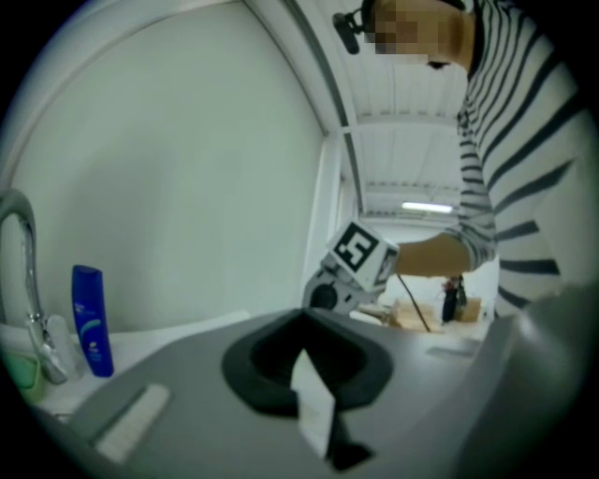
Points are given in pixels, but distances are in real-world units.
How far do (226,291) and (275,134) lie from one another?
0.89 metres

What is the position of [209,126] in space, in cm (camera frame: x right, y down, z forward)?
(-34.1, -41.7, 38.5)

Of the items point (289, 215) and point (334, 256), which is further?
point (289, 215)

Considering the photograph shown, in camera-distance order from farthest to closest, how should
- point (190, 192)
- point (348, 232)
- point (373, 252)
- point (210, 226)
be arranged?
point (210, 226) → point (190, 192) → point (348, 232) → point (373, 252)

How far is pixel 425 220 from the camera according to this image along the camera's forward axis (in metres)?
2.93

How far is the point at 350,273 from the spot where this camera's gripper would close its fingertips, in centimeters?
8.4

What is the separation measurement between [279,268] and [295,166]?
2.419 feet

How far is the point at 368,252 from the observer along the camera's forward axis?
158 mm

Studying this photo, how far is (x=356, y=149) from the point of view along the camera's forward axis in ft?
5.59

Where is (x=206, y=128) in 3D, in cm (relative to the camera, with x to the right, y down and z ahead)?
(-34.7, -40.4, 37.9)

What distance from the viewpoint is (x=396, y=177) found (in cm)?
227.0

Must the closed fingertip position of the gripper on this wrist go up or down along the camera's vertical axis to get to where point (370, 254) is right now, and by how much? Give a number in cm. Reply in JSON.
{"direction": "up", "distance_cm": 3.5}

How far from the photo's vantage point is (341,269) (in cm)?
19.7

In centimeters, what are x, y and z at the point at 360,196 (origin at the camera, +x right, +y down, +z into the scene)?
(136.4, -96.2, 302.6)

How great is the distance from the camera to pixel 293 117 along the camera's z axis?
872 millimetres

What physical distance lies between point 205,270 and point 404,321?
2.06m

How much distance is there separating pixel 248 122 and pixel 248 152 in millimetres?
159

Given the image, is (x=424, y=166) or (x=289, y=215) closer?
(x=289, y=215)

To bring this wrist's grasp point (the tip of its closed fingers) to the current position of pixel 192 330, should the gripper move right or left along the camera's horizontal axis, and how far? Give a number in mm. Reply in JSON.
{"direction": "left", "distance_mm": 280}

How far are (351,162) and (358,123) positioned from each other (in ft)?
2.40

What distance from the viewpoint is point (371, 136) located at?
1.59m

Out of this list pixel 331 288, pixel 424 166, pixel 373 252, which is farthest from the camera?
pixel 424 166

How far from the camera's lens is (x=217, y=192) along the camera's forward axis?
474mm

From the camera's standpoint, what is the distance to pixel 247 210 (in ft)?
2.04

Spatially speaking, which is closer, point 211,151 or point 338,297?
point 338,297

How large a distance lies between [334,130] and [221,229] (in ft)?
5.50

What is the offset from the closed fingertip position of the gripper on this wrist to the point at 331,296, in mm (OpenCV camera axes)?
(41, 39, 104)
